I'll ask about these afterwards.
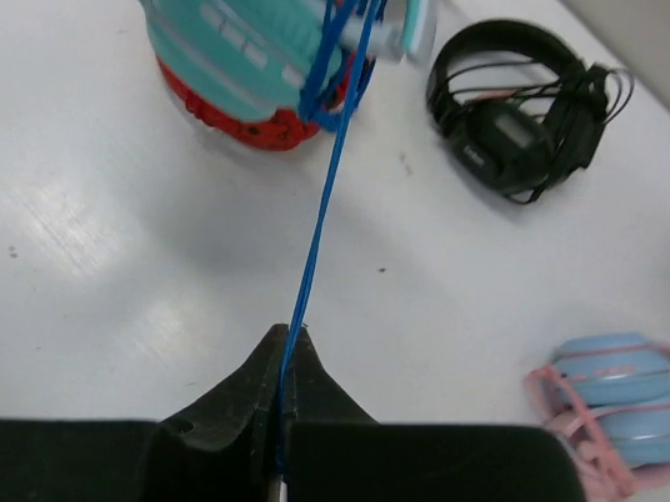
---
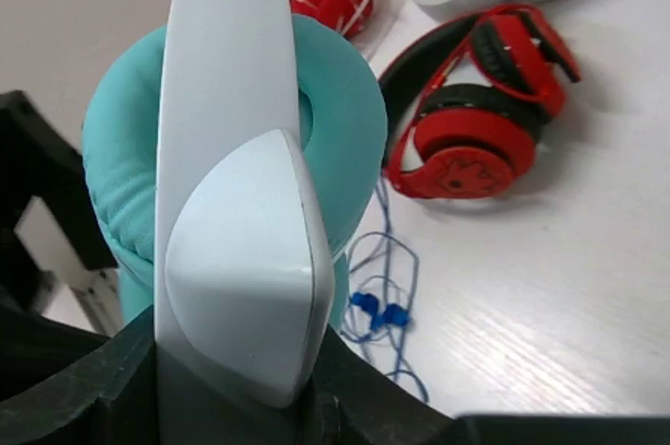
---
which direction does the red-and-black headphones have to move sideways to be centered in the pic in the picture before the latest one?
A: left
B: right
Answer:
A: left
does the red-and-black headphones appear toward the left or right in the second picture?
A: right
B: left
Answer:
A: right
